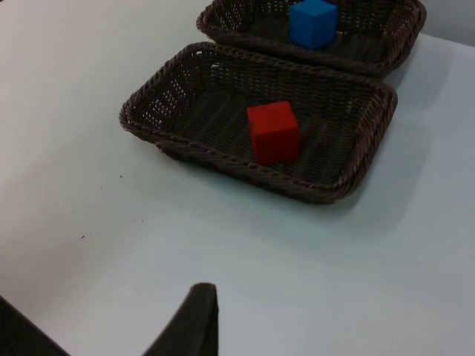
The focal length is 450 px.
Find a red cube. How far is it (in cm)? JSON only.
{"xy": [272, 122], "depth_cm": 50.2}
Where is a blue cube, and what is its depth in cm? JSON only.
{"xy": [312, 18], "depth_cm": 63.3}
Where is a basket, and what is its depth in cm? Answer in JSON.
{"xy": [188, 110], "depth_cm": 60.5}
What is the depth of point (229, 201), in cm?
51.3
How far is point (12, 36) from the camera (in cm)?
79.7
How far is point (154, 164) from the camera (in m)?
0.561
